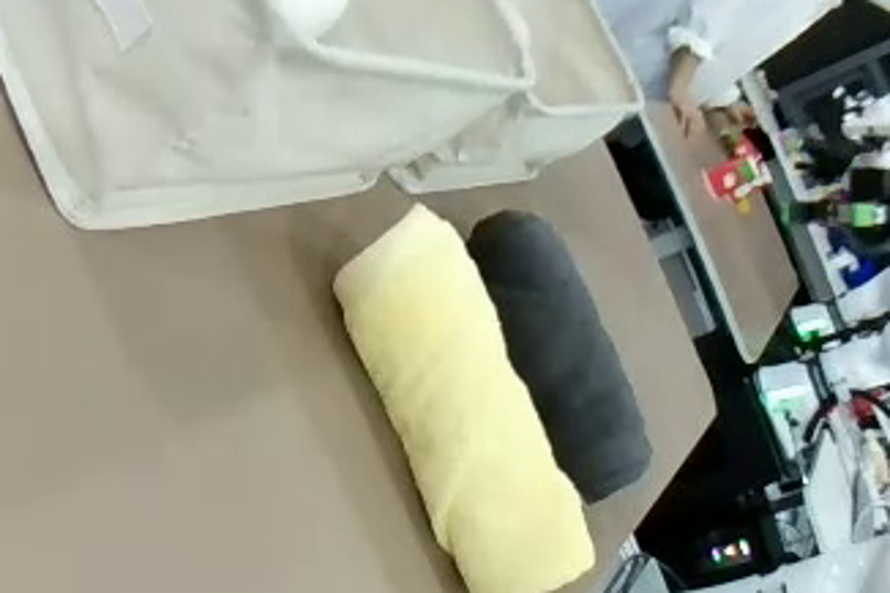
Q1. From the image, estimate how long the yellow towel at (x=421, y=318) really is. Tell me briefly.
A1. Measured end to end, the yellow towel at (x=421, y=318) is approximately 0.210 metres.

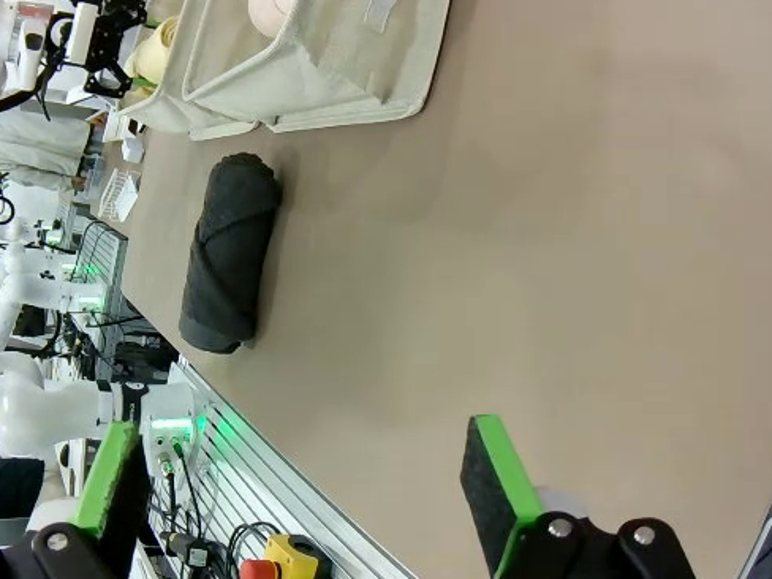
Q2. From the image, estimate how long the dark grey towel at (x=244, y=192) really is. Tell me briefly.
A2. Measured end to end, the dark grey towel at (x=244, y=192) is approximately 0.210 metres.

